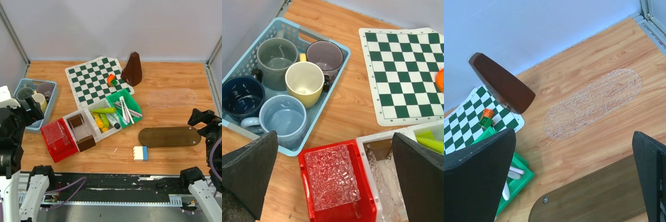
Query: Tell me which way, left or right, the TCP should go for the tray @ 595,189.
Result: right
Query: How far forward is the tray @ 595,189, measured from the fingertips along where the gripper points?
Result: 4.6cm
